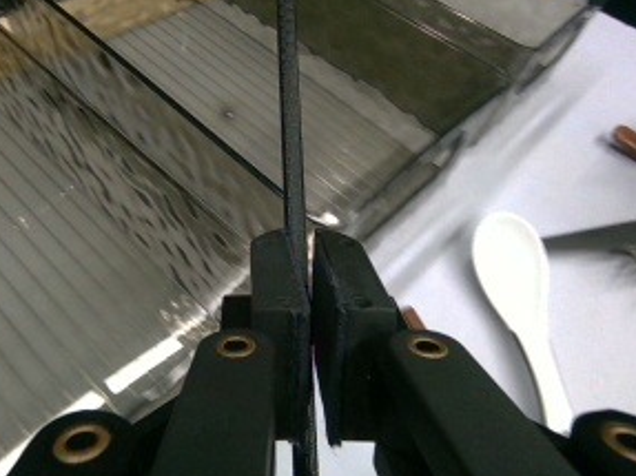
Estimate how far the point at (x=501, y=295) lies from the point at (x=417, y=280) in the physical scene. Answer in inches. 1.7 in.
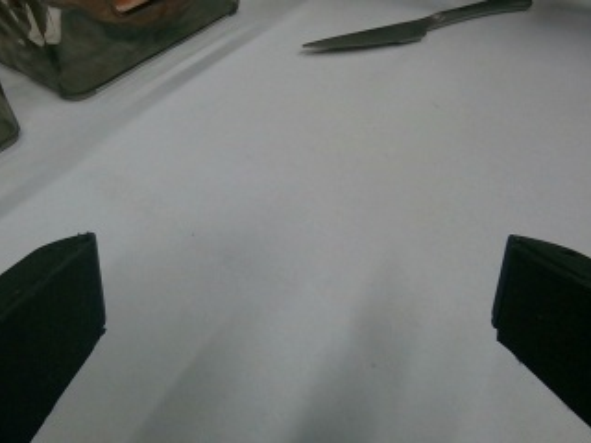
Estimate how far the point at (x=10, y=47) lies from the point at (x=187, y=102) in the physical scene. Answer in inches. 3.6 in.
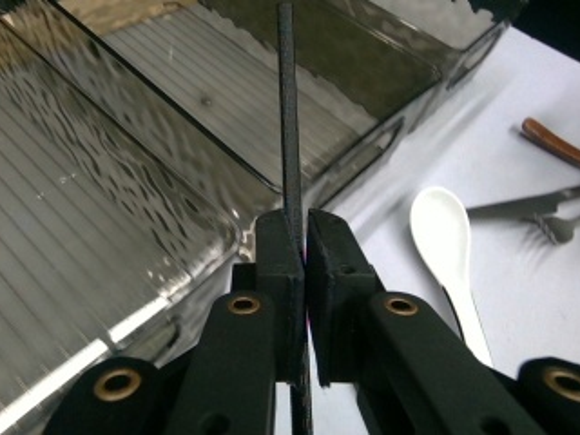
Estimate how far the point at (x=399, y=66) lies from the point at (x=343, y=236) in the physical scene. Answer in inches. 8.8 in.
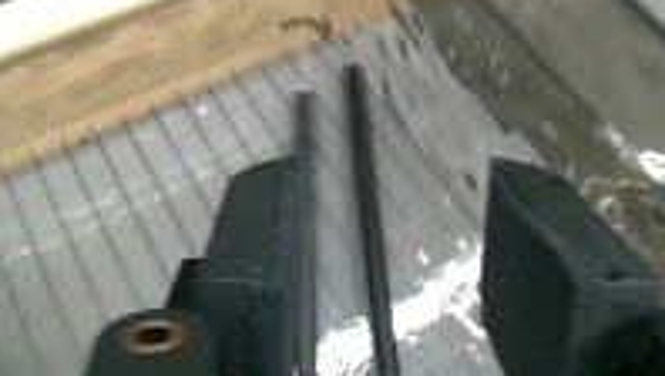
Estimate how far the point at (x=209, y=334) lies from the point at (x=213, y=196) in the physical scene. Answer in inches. 6.3 in.
